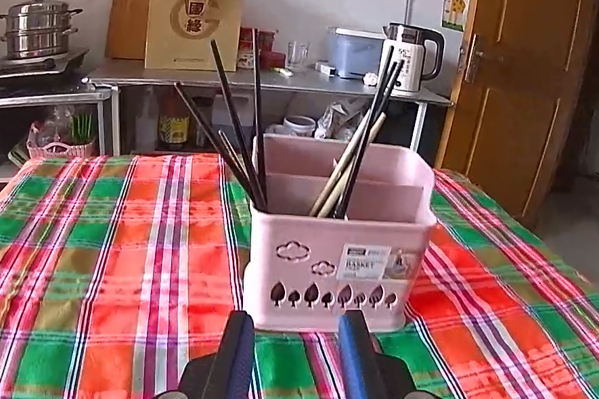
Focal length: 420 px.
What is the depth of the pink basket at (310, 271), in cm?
33.1
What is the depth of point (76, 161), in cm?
58.0
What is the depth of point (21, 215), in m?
0.428
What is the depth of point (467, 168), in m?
1.543
